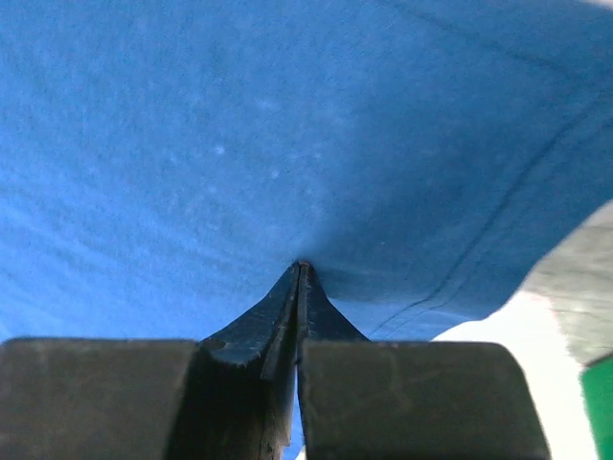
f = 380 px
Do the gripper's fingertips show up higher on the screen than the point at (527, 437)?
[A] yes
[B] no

A

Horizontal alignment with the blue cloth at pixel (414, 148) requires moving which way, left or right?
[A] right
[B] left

A

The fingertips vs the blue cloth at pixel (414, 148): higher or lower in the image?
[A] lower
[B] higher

A

